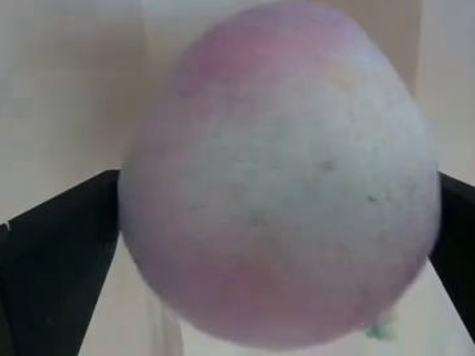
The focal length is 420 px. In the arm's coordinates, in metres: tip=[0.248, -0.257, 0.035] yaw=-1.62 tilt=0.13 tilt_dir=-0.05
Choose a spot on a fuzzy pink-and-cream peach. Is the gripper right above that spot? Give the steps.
Fuzzy pink-and-cream peach: pixel (278, 176)
Spot straight below the gripper: (278, 195)
Offset right in the picture ~ -0.004 m
Offset up in the picture ~ 0.017 m
Picture right, in the arm's axes = (cos(yaw), sin(yaw)) = (cos(-1.62), sin(-1.62)) = (-0.049, -0.999)
Picture up, in the arm's axes = (-sin(yaw), cos(yaw)) = (0.999, -0.049)
Move = offset right * picture right + offset up * picture up = -0.004 * (-0.049, -0.999) + 0.017 * (0.999, -0.049) = (0.017, 0.003) m
New position = tip + move = (0.248, -0.257) + (0.017, 0.003) = (0.265, -0.254) m
Distance to move = sqrt(0.017**2 + 0.003**2) = 0.017 m
Lined up (within 0.02 m)? 0.017 < 0.02, so yes
